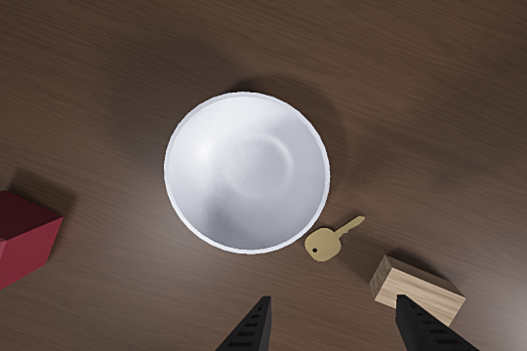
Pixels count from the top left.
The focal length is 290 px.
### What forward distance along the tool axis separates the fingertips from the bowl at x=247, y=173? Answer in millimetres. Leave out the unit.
93

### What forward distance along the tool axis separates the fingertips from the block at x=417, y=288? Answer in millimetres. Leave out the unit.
77

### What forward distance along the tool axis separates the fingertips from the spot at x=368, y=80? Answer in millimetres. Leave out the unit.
95

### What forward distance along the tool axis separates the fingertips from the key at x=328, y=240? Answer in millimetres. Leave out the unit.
95

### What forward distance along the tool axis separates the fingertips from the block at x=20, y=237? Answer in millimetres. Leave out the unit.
63

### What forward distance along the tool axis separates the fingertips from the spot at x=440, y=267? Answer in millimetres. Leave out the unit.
98

